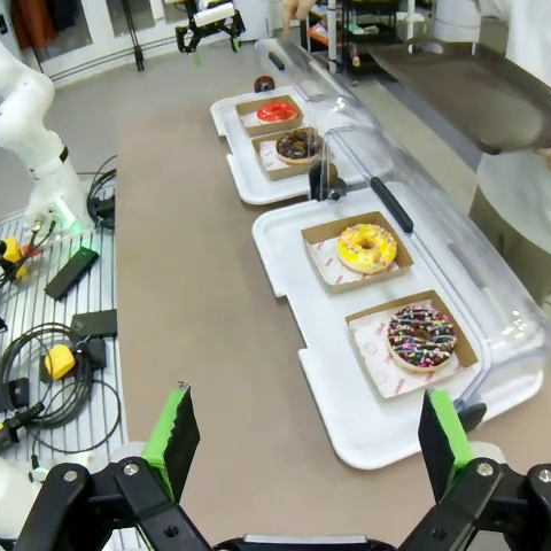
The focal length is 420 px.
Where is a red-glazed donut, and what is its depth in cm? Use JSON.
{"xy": [277, 111], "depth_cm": 93.2}
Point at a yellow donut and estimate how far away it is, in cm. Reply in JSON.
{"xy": [369, 247], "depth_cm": 65.4}
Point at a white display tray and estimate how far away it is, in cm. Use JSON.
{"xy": [371, 429], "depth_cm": 48.5}
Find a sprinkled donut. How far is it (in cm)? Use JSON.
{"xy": [421, 335], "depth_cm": 52.6}
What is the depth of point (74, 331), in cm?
76.9
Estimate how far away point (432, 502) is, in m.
0.43
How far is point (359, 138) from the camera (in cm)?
57.9
